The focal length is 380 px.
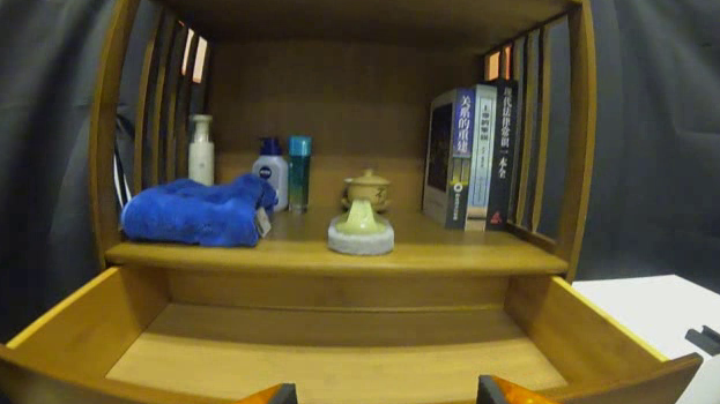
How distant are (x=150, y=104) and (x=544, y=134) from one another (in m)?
0.547

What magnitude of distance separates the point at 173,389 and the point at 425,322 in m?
0.332

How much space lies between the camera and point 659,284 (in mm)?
620

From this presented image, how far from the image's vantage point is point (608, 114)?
1.049m

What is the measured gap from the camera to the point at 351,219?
427 mm

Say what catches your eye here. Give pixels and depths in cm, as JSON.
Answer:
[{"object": "counter", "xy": [438, 253], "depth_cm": 43.4}]

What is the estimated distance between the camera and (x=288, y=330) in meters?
0.446

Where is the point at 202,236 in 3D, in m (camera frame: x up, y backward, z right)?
(-0.041, -0.406, -0.180)

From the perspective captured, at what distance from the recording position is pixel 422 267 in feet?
1.261

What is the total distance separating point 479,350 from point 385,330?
0.403 feet

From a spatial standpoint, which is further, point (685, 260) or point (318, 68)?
point (685, 260)

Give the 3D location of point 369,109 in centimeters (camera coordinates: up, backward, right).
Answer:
(20.7, -71.4, 1.6)

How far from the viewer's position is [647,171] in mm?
1025

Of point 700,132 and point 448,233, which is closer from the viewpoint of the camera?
point 448,233

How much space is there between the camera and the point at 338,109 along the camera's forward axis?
71.2 centimetres

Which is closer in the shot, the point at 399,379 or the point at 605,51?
the point at 399,379

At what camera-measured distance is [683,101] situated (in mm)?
898

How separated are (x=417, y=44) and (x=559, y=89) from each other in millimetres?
588
